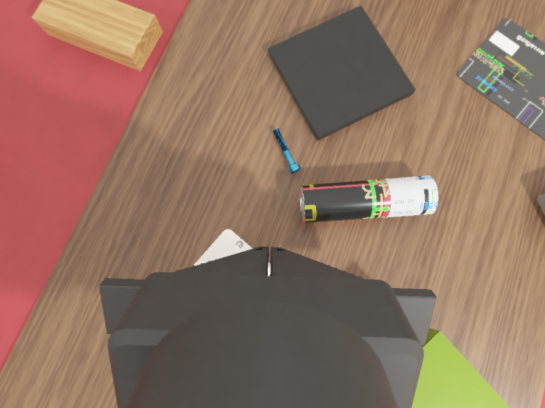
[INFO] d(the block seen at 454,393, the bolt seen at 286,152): 0.141 m.
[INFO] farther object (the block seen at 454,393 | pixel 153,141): Pixel 153,141.
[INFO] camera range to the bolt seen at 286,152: 0.210 m.
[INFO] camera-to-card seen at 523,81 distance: 0.221 m.
